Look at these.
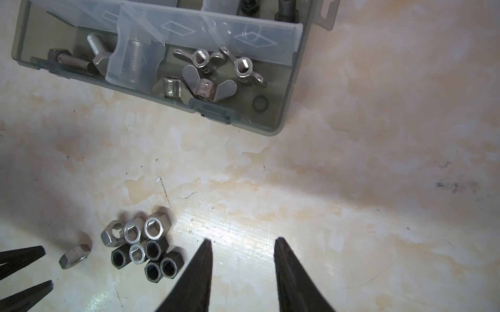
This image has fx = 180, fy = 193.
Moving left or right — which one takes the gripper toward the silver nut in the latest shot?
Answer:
left
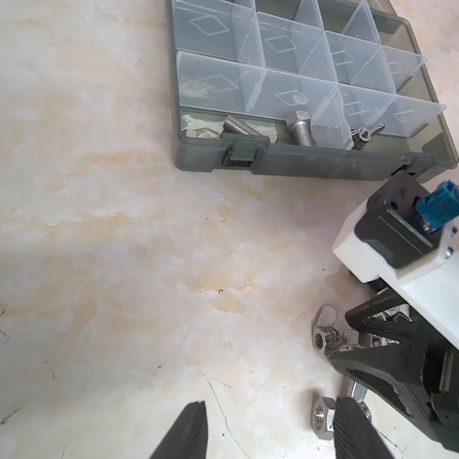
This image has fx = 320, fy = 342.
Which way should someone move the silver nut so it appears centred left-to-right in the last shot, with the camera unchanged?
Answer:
left
